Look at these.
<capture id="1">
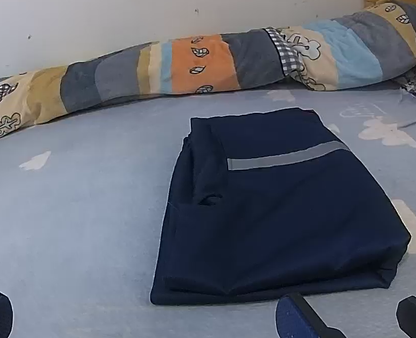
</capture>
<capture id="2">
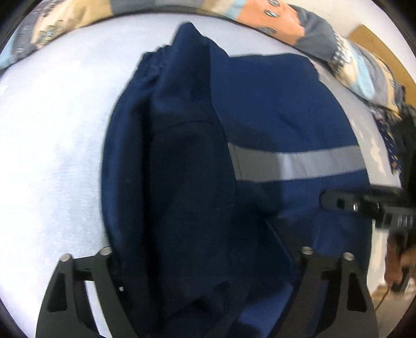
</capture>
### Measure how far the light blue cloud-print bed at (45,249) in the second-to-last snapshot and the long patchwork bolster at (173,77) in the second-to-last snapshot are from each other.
53.0 centimetres

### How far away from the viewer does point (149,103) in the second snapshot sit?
9.9 centimetres

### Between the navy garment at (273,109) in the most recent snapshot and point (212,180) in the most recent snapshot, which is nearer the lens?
point (212,180) in the most recent snapshot

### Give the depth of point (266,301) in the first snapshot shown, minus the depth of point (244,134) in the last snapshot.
14.4 centimetres

